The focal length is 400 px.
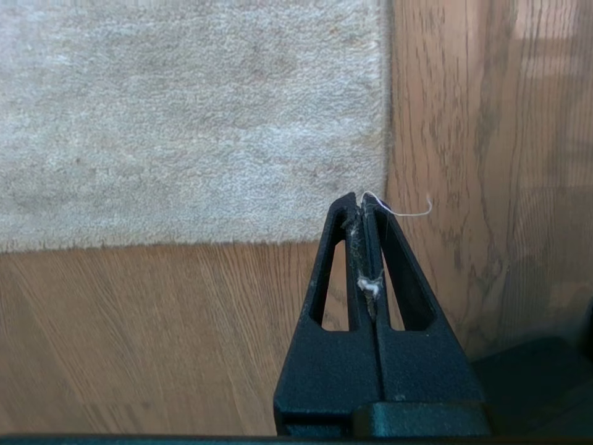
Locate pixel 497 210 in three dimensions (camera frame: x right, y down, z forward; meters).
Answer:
(0.231, -0.014, 0.446)

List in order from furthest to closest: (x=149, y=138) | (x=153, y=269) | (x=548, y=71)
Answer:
(x=153, y=269) > (x=149, y=138) > (x=548, y=71)

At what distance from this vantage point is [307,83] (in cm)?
40.3

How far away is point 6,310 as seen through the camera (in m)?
0.592

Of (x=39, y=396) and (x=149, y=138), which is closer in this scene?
(x=149, y=138)

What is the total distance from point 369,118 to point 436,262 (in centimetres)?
19.9

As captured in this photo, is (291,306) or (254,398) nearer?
(291,306)

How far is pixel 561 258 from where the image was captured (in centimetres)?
46.0

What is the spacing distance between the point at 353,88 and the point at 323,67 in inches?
1.40

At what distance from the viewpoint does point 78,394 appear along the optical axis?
25.52 inches

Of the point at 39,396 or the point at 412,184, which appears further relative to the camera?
the point at 39,396

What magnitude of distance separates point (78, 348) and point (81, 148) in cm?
31.4

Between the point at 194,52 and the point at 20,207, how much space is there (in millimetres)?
292

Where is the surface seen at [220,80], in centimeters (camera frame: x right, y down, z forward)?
(-7.5, -14.3, 41.2)

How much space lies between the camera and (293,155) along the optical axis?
1.402 feet

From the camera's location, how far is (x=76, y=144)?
18.08 inches

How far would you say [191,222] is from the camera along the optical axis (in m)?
0.476

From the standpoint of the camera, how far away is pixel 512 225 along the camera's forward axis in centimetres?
45.1

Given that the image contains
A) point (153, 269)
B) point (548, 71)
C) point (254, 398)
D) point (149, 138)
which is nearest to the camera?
point (548, 71)

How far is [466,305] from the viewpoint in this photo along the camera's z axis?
1.651 ft

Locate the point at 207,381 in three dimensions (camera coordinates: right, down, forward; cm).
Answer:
(-13.2, 23.6, 60.3)

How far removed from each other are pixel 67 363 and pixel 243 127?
1.531 feet

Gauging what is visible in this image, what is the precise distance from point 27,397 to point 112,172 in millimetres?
445
